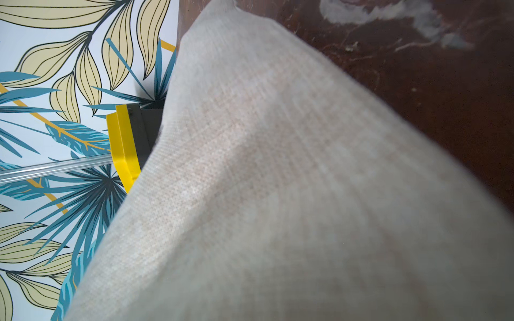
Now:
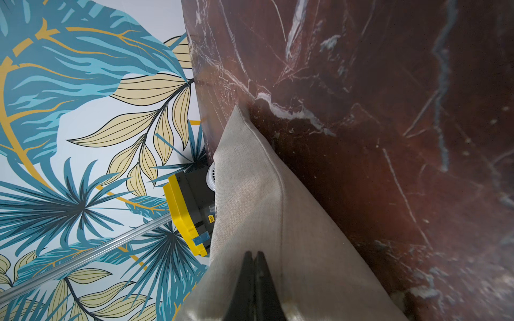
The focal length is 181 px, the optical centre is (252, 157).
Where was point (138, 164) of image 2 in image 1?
[73, 74]
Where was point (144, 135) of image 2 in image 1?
[90, 33]
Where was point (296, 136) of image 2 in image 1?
[359, 56]
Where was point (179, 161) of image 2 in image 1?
[135, 93]
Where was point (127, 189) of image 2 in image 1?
[50, 106]
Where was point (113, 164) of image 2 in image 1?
[29, 59]
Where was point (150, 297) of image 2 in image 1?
[66, 245]
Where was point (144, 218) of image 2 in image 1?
[73, 152]
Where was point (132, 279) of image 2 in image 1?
[43, 222]
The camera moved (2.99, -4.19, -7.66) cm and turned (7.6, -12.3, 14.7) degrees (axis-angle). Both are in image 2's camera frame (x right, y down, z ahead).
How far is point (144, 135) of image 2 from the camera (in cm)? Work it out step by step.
Match in image 1: (90, 33)
Lens distortion: small, but non-square pixels can throw off triangulation
Depth ≈ 56.1 cm
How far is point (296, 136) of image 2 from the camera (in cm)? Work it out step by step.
Match in image 1: (359, 56)
Lens distortion: small, but non-square pixels can throw off triangulation
Depth ≈ 18.0 cm
